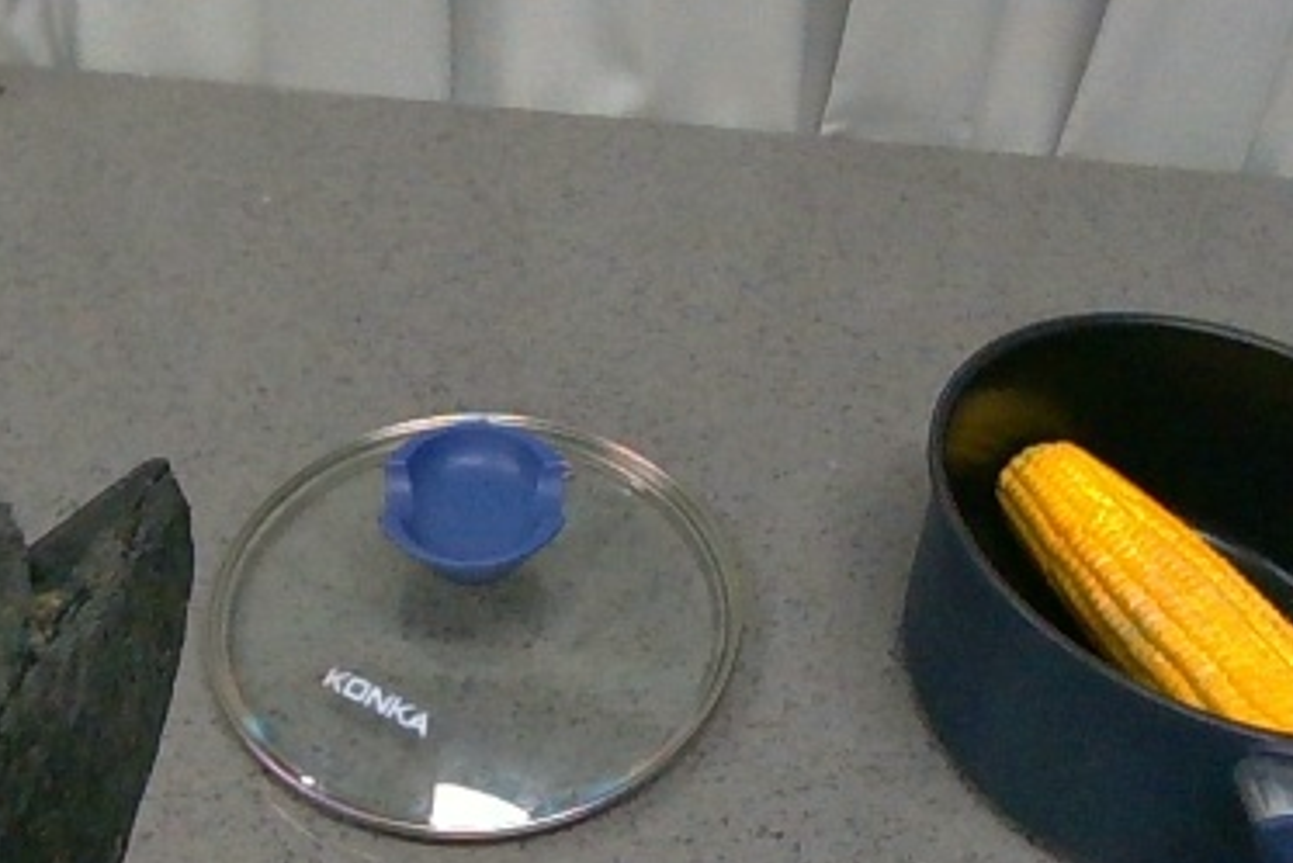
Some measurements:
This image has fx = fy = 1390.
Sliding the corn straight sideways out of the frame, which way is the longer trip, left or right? left
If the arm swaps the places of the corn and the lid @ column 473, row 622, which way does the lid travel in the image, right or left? right
